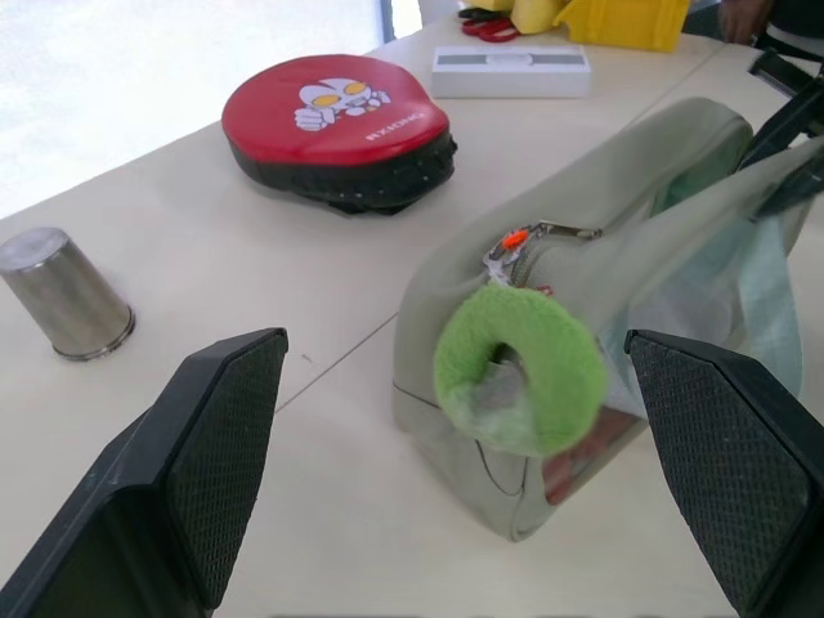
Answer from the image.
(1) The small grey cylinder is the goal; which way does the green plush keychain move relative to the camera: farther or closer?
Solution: farther
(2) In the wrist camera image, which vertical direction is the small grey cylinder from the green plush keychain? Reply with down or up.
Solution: up
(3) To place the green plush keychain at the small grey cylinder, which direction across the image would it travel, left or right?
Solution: left
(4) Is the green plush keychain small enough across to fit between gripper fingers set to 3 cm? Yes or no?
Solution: no
